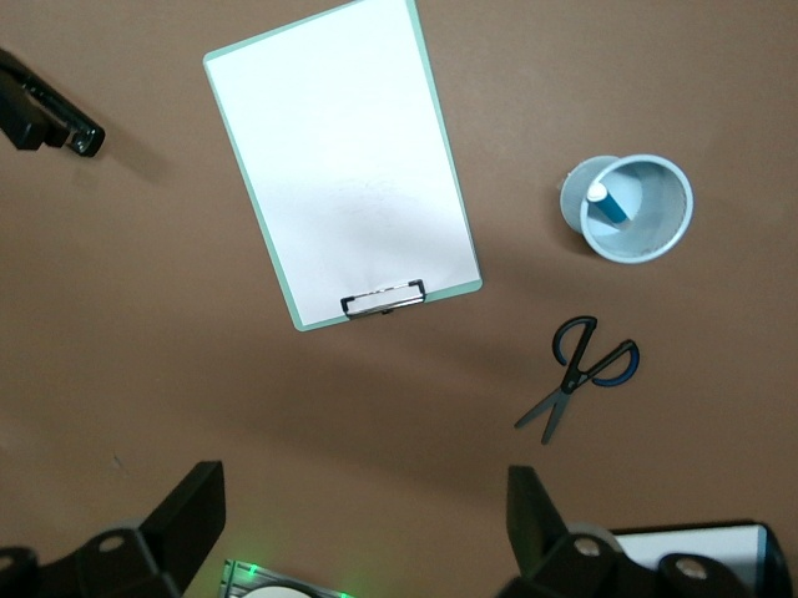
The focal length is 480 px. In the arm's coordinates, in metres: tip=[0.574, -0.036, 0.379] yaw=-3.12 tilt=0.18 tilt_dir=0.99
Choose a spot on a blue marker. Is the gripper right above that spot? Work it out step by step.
Blue marker: at (596, 196)
Going straight down, the gripper lands at: (423, 265)
Gap right in the image: about 0.143 m
Gap up in the image: about 0.079 m
Image right, in the arm's axes = (cos(yaw), sin(yaw)) = (cos(-3.12), sin(-3.12)) = (-1.000, -0.022)
Image up, in the arm's axes = (-sin(yaw), cos(yaw)) = (0.022, -1.000)
Move = gap right * image right + gap up * image up = 0.143 * (-1.000, -0.022) + 0.079 * (0.022, -1.000) = (-0.141, -0.082) m
Target = tip + move = (0.574, -0.036) + (-0.141, -0.082) = (0.433, -0.118) m
Distance to move = sqrt((-0.141)^2 + (-0.082)^2) = 0.163 m
Lined up (within 0.02 m)? 0.163 >= 0.02, so no
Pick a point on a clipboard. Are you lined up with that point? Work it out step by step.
Clipboard: at (328, 102)
Going straight down, the gripper lands at: (423, 265)
Gap right in the image: about -0.097 m
Gap up in the image: about 0.169 m
Image right, in the arm's axes = (cos(yaw), sin(yaw)) = (cos(-3.12), sin(-3.12)) = (-1.000, -0.022)
Image up, in the arm's axes = (-sin(yaw), cos(yaw)) = (0.022, -1.000)
Move = gap right * image right + gap up * image up = -0.097 * (-1.000, -0.022) + 0.169 * (0.022, -1.000) = (0.101, -0.167) m
Target = tip + move = (0.574, -0.036) + (0.101, -0.167) = (0.675, -0.203) m
Distance to move = sqrt(0.101^2 + (-0.167)^2) = 0.195 m
Lined up (within 0.02 m)? 0.195 >= 0.02, so no
